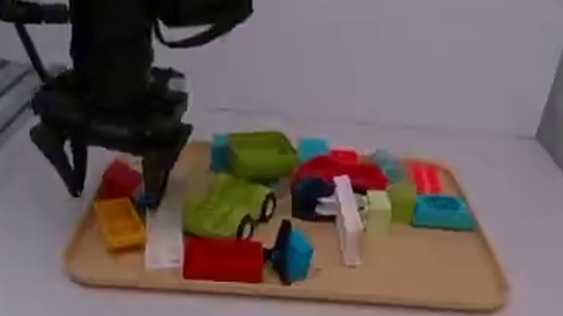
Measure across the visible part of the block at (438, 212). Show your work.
Physical size ≈ 5.5 cm
Endpoints: (415, 212), (470, 212)
Size in pixels = 470 - 415 = 55 px
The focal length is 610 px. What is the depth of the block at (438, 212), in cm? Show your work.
Distance = focal length * physical size / size in pixels = 610 * 5.5 / 55 = 61.0 cm
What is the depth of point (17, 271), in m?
0.49
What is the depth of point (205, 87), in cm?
81.4
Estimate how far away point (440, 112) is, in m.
0.83
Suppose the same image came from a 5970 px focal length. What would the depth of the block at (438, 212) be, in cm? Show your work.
Distance = focal length * physical size / size in pixels = 5970 * 5.5 / 55 = 597.0 cm
